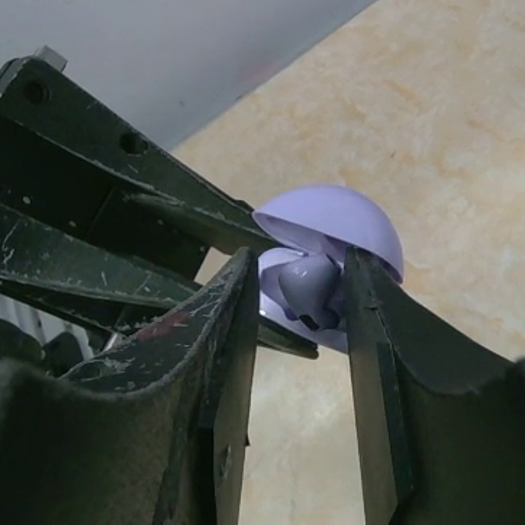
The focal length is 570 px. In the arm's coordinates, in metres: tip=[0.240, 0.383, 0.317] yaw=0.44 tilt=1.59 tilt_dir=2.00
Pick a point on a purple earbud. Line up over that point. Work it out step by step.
Purple earbud: pixel (306, 286)
Spot straight below the gripper: (456, 502)
Error right in the picture ≈ -0.001 m
Error up in the picture ≈ -0.005 m (as if seen from straight overhead; perspective puts the point's pixel above the landing spot)
Picture right, in the arm's axes = (cos(yaw), sin(yaw)) = (cos(0.44), sin(0.44)) = (0.905, 0.426)
Picture up, in the arm's axes = (-sin(yaw), cos(yaw)) = (-0.426, 0.905)
Move = error right × picture right + error up × picture up = -0.001 × (0.905, 0.426) + (-0.005) × (-0.426, 0.905) = (0.001, -0.005) m
New position = tip + move = (0.240, 0.383) + (0.001, -0.005) = (0.241, 0.378) m
Distance to move = √(0.001² + (-0.005)²) = 0.005 m
Lined up before moving (within 0.02 m)? 0.005 < 0.02, so yes
